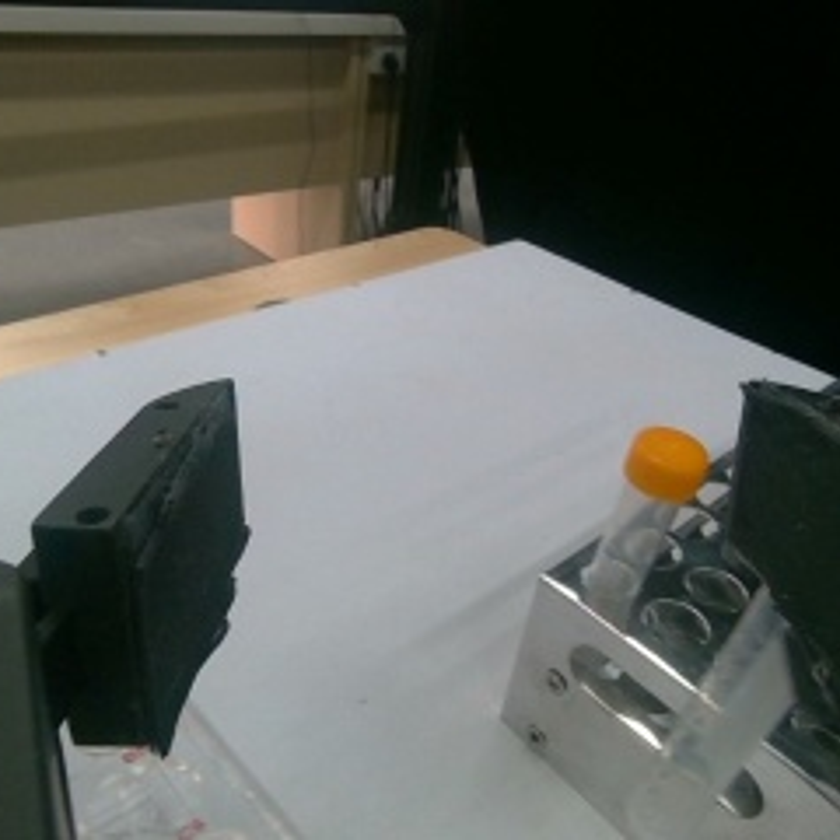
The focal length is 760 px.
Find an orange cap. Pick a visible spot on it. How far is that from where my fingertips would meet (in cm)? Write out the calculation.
Where the fingertips would meet: at (476, 433), depth ≈ 11.2 cm
Orange cap: at (663, 460), depth ≈ 20.1 cm
Ahead = object depth - fingertip depth = 20.1 - 11.2 = 8.9 cm
Right of the fingertips ≈ 5.8 cm
Down from the fingertips ≈ 0.9 cm
Straight-line distance = sqrt(ahead^2 + right^2 + down^2) = sqrt(8.9^2 + 5.8^2 + 0.9^2) = 10.7 cm
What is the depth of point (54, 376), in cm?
43.1
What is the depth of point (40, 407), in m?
0.41
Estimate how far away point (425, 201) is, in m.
1.63
